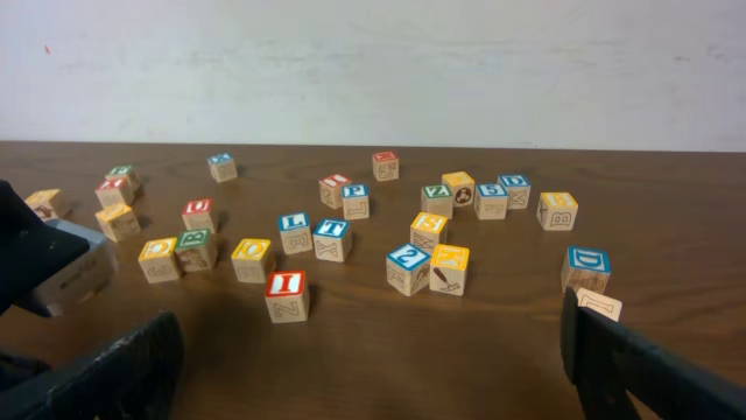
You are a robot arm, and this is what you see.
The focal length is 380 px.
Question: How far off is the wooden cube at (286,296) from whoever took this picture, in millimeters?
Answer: Maybe 299 millimeters.

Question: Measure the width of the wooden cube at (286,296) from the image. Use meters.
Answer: I'd estimate 0.034 meters.

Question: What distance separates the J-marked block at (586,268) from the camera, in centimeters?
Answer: 31.6 centimeters or so.

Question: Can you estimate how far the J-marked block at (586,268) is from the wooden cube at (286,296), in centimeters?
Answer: Looks like 25.0 centimeters.

